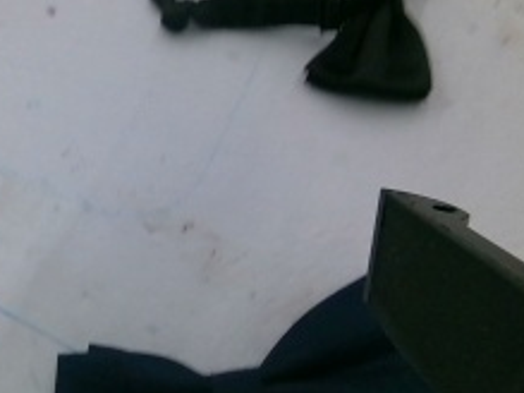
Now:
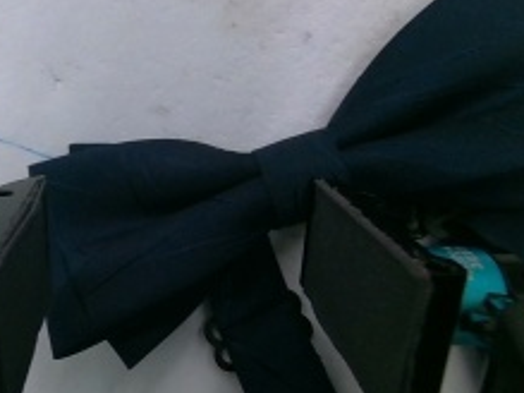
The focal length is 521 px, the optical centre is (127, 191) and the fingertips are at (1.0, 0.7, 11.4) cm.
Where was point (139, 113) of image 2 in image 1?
[138, 329]
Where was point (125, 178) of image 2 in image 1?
[123, 376]
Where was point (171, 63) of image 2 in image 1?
[163, 297]
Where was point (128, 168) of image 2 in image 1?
[126, 370]
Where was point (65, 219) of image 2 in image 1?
out of view
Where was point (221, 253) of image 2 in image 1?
out of view
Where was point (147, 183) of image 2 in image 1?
[137, 383]
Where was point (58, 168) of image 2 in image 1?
[79, 361]
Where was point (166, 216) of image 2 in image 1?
out of view
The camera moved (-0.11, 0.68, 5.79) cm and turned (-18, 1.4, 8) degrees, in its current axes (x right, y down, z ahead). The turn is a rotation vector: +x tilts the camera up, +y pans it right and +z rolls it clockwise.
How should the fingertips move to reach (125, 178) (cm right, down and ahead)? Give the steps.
In image 1: (123, 376)
Lens distortion: small
Without the rotation = (123, 376) rotated by (18, -1.4, -8) degrees = (124, 205)
Parallax in y = 205 − 178 = 27 px
Pixels from centre = 205 − 191 = 14 px
Depth = (focal length × move down − pixels from centre × move ahead) / parallax = (521 × 0.68 − 14 × 5.79) / 27 = (354.28 − 81.06) / 27 = 273.22 / 27 = 10.1 cm
Right of the camera = (x − centre x) × depth / focal length = (125 − 127) × 10.1 / 521 = 0.0 cm
Down from the camera = (y − centre y) × depth / focal length = (178 − 191) × 10.1 / 521 = -0.3 cm
From the fingertips = (right, down, depth) − fingertips = (0.0, -0.3, 10.1) − (1.0, 0.7, 11.4) = (-1.0, -1.0, -1.3) cm
Would the fingertips close on that exact spot? maybe
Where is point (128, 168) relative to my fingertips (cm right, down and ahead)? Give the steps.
In image 1: (126, 370)
Lens distortion: small
Without the rotation = (126, 370) rotated by (18, -1.4, -8) degrees = (126, 200)
Parallax in y = 200 − 168 = 32 px
Pixels from centre = 200 − 191 = 9 px
Depth = (focal length × move down − pixels from centre × move ahead) / parallax = (521 × 0.68 − 9 × 5.79) / 32 = (354.28 − 52.11) / 32 = 302.17 / 32 = 9.4 cm
Right of the camera = (x − centre x) × depth / focal length = (128 − 127) × 9.4 / 521 = 0.0 cm
Down from the camera = (y − centre y) × depth / focal length = (168 − 191) × 9.4 / 521 = -0.4 cm
From the fingertips = (right, down, depth) − fingertips = (0.0, -0.4, 9.4) − (1.0, 0.7, 11.4) = (-1.0, -1.1, -2.0) cm
Would the fingertips close on that exact spot? maybe
